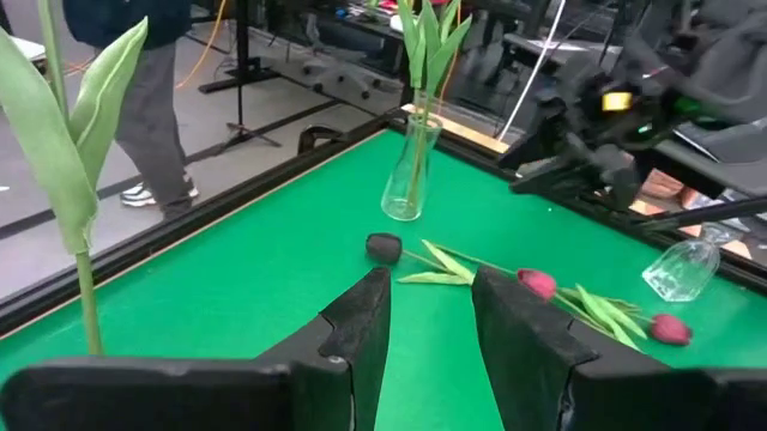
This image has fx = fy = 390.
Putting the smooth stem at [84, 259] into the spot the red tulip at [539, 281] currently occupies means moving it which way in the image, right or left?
right
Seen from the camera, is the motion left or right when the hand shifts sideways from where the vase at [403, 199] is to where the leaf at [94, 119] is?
left
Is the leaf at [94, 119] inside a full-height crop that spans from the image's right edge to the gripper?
no
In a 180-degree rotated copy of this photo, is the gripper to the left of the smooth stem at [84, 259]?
yes
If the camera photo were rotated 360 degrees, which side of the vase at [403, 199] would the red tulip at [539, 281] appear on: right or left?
right
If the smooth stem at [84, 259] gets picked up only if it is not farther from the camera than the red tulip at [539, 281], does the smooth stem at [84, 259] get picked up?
yes
